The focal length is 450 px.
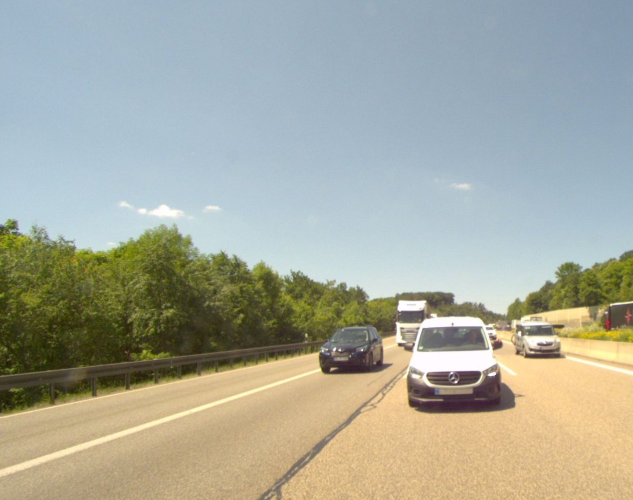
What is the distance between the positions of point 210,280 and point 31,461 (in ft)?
87.7

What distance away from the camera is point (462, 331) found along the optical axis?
9.79 m

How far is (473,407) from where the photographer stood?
8408 mm

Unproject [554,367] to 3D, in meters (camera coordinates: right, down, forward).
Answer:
(9.01, 4.34, 15.40)

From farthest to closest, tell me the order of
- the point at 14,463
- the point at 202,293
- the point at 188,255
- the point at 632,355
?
the point at 188,255 > the point at 202,293 > the point at 632,355 > the point at 14,463

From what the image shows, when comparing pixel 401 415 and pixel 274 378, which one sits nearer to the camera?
pixel 401 415

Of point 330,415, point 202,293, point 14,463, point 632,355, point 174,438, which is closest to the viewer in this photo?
point 14,463

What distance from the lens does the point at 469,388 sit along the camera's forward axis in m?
7.36

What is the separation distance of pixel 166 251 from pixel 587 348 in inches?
939

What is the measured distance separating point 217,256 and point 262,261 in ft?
20.4

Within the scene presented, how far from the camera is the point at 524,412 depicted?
7556mm

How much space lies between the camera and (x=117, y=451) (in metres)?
7.38

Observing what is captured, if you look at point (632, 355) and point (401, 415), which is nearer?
point (401, 415)

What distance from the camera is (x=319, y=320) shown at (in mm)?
53105

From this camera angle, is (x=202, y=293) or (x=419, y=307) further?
(x=419, y=307)

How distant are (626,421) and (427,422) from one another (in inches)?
134

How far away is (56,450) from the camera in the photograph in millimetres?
7810

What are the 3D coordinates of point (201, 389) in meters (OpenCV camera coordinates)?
(-3.26, 4.22, 14.60)

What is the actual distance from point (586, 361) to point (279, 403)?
13.9 meters

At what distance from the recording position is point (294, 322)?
4655 centimetres

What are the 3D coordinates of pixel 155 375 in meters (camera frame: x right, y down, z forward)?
(-5.12, 4.31, 16.86)

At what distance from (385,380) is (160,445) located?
26.6 feet

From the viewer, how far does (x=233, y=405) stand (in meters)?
11.0
